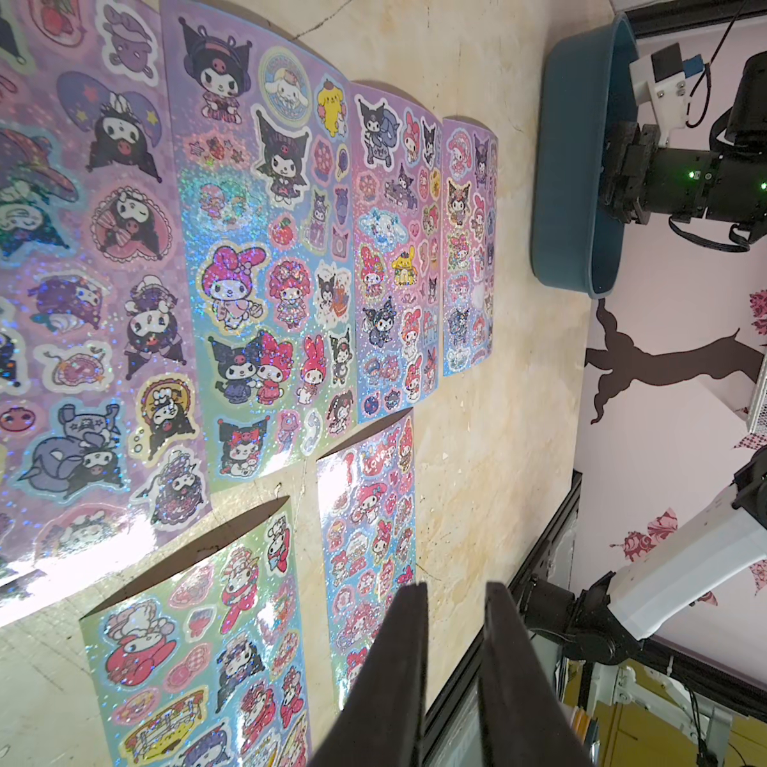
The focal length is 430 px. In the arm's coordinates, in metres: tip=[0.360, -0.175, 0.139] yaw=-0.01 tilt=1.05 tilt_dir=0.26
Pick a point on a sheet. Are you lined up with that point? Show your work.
Sheet: at (197, 669)
Going straight down, the gripper lands at: (163, 477)
Gap right in the image ≈ 0.005 m
Gap up in the image ≈ -0.086 m
Image right, in the arm's axes = (cos(yaw), sin(yaw)) = (cos(-0.01), sin(-0.01)) = (1.000, -0.010)
Image up, in the arm's axes = (-sin(yaw), cos(yaw)) = (0.010, 1.000)
Move = gap right * image right + gap up * image up = 0.005 * (1.000, -0.010) + (-0.086) * (0.010, 1.000) = (0.004, -0.086) m
New position = tip + move = (0.360, -0.175) + (0.004, -0.086) = (0.364, -0.261) m
Length of the move = sqrt(0.004^2 + (-0.086)^2) = 0.086 m
Lined up (within 0.02 m)? 0.086 >= 0.02, so no
